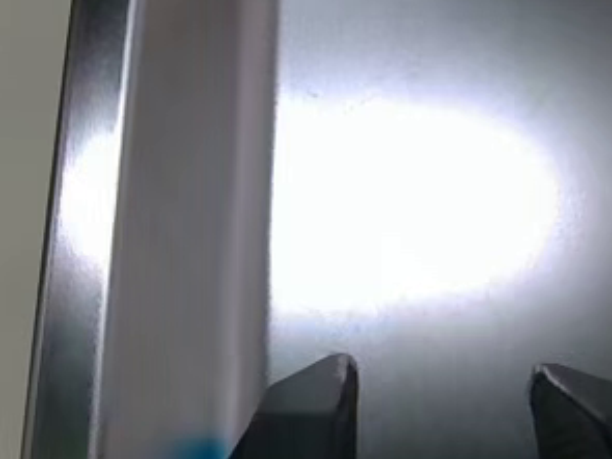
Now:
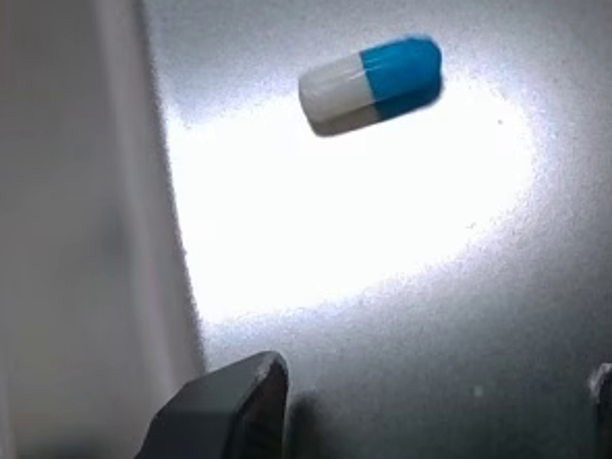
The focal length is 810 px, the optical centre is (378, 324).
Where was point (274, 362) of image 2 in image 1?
on the gripper
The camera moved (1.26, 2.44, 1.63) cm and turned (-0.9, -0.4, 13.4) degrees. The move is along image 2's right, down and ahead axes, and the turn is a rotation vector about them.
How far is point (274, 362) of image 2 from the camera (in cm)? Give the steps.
In image 1: it moves with the camera, so can't triangulate
Estimated depth: about 10.3 cm
